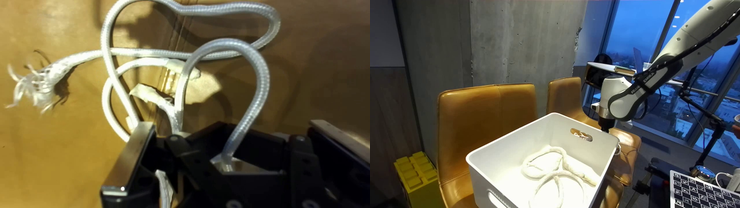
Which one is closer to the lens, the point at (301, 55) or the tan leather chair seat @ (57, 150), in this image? The point at (301, 55)
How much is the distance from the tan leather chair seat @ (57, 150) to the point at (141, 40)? 131 mm
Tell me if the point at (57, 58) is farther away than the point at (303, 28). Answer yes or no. Yes
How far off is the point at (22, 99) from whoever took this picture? 192 mm
